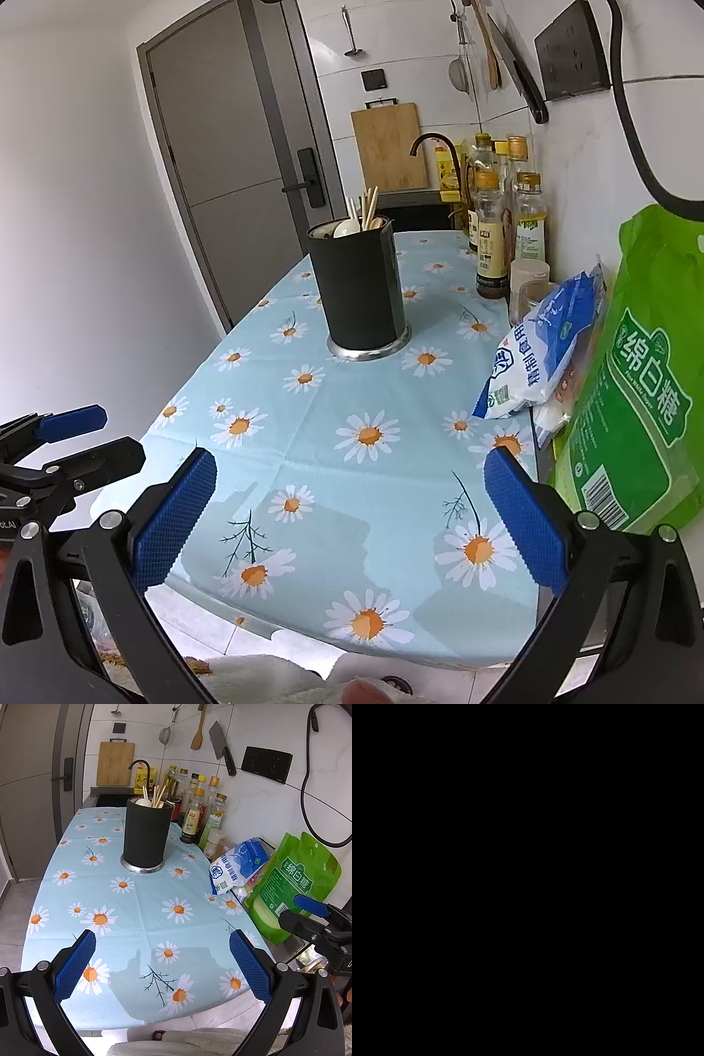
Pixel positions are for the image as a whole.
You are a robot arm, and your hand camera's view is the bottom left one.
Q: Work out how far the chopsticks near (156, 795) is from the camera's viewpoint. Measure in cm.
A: 38.3
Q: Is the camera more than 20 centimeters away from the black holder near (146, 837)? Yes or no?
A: Yes
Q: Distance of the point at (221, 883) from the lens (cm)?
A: 41.0
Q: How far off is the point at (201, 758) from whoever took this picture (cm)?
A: 60.8
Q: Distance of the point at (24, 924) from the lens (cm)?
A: 94.4
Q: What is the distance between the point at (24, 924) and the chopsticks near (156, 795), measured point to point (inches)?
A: 58.3
